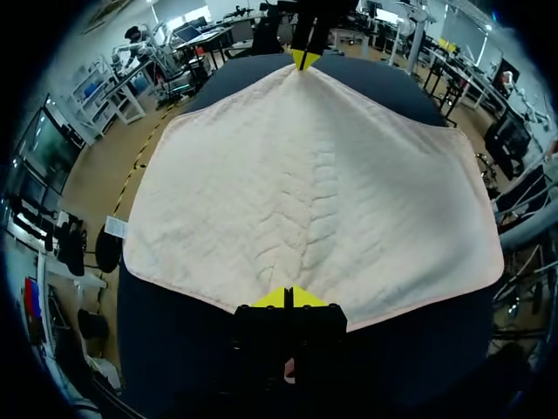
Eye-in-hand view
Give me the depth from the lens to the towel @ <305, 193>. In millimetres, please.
231
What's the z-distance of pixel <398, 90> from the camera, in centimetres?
34.4
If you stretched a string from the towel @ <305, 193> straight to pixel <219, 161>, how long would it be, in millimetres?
146
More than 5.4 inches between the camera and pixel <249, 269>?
yes
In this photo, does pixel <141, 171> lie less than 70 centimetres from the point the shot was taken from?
no
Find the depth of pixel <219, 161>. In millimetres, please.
267
